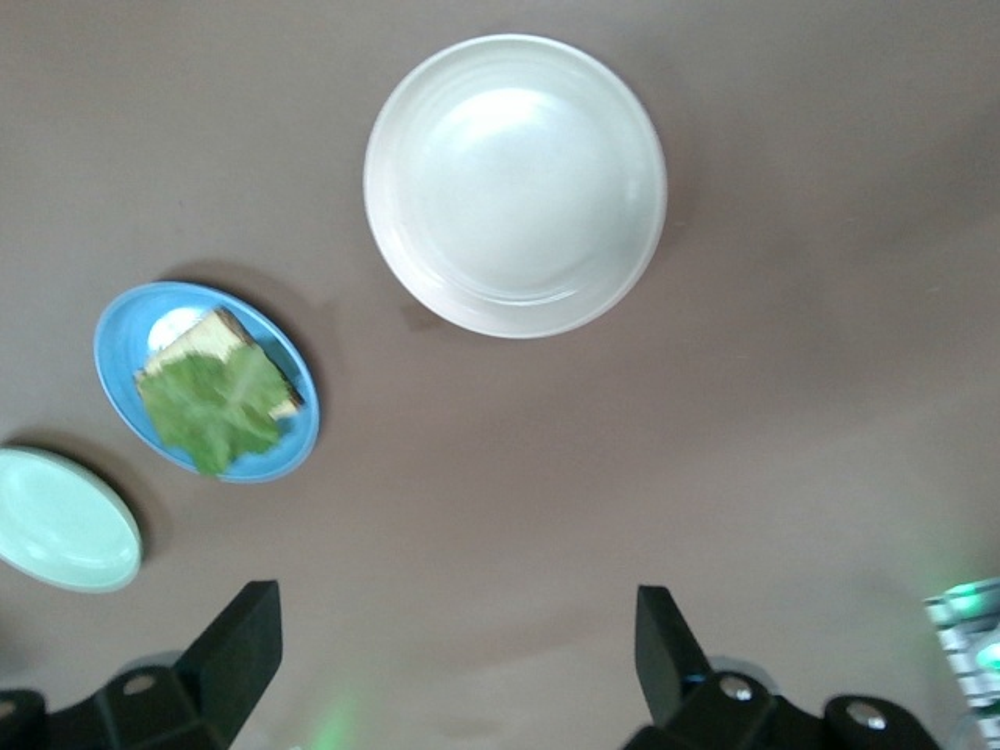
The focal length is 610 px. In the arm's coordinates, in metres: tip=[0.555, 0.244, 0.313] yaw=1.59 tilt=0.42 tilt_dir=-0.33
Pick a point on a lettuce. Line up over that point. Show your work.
Lettuce: at (219, 405)
Going straight down, the gripper lands at: (550, 247)
Offset right in the image ≈ -0.279 m
Offset up in the image ≈ -0.142 m
Image right, in the arm's axes = (cos(yaw), sin(yaw)) = (cos(1.59), sin(1.59)) = (-0.019, 1.000)
Image up, in the arm's axes = (-sin(yaw), cos(yaw)) = (-1.000, -0.019)
Move = offset right × image right + offset up × image up = -0.279 × (-0.019, 1.000) + (-0.142) × (-1.000, -0.019) = (0.147, -0.276) m
Goal = tip + move = (0.555, 0.244) + (0.147, -0.276) = (0.702, -0.032) m
Distance to move = √(0.147² + (-0.276)²) = 0.313 m
Lined up before the move (within 0.02 m)? 0.313 ≥ 0.02, so no
